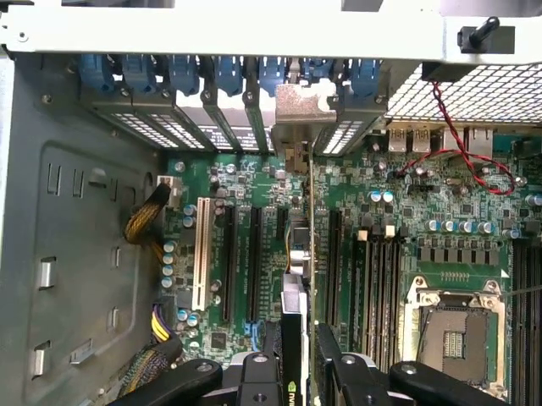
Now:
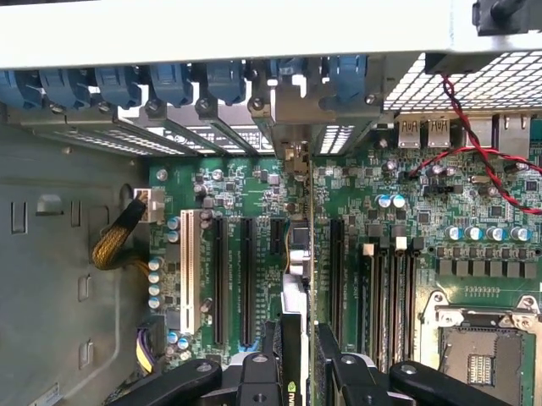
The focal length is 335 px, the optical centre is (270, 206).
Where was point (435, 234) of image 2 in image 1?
[417, 227]
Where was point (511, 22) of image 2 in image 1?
[482, 45]
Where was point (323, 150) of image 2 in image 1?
[327, 149]
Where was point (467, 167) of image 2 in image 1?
[443, 171]
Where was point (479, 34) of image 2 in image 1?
[462, 51]
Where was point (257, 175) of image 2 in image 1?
[266, 170]
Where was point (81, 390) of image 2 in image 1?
[106, 352]
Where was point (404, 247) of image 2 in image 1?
[392, 234]
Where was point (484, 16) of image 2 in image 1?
[465, 40]
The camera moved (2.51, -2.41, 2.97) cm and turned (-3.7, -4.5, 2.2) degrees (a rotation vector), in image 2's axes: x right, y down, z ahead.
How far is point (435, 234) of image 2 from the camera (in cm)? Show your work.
Match in image 1: (417, 227)
Lens distortion: small
Corrected for the turn = (417, 227) rotated by (3.7, 4.5, -2.2) degrees = (450, 199)
Parallax in y = 199 - 234 = -35 px
Pixels from centre = 199 - 206 = -7 px
Depth = (focal length * move down - pixels from centre * move ahead) / parallax = (335 * (-2.41) - (-7) * 2.97) / (-35) = (-807.35 - (-20.79)) / (-35) = -786.56 / (-35) = 22.5 cm
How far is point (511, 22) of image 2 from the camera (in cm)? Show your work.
Match in image 1: (482, 45)
Lens distortion: small
Corrected for the turn = (482, 45) rotated by (3.7, 4.5, -2.2) degrees = (522, -2)
Parallax in y = -2 - 22 = -24 px
Pixels from centre = -2 - 206 = -208 px
Depth = (focal length * move down - pixels from centre * move ahead) / parallax = (335 * (-2.41) - (-208) * 2.97) / (-24) = (-807.35 - (-617.76)) / (-24) = -189.59 / (-24) = 7.9 cm
